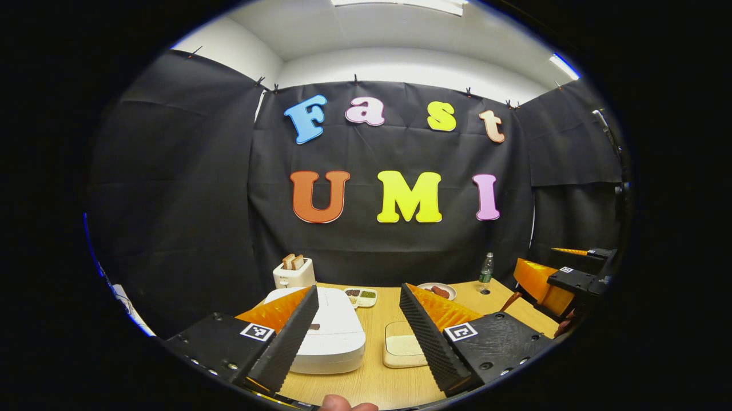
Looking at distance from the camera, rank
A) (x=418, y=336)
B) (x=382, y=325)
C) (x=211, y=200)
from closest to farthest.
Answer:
(x=418, y=336) → (x=382, y=325) → (x=211, y=200)

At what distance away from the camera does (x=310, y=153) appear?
90.0 cm

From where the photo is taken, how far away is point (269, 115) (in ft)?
2.82

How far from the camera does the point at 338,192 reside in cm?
89.4

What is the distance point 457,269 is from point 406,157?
29.26 inches

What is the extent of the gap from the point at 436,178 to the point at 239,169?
40.73 inches

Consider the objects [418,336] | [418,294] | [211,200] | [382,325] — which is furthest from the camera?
[211,200]

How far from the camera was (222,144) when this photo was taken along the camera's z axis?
0.63 m

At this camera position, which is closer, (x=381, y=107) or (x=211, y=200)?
(x=211, y=200)

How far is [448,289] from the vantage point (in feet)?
2.21

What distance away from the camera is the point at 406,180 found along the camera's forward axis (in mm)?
900

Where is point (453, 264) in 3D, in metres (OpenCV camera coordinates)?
(0.477, 0.346, 0.876)

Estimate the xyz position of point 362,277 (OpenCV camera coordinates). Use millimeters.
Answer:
(-18, 390, 860)

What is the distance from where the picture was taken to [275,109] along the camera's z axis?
0.87 metres

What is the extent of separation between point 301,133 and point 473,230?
1.11m

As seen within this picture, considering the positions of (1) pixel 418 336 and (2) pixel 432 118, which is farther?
(2) pixel 432 118

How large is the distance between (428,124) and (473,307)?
1.03m

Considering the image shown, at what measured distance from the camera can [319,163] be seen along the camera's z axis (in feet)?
2.95

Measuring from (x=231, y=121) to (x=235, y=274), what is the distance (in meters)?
0.89

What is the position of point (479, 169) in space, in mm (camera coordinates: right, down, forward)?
(640, -255, 865)

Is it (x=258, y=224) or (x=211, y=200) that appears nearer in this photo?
(x=211, y=200)

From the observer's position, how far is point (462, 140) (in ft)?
2.84

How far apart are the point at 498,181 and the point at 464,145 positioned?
0.30 metres
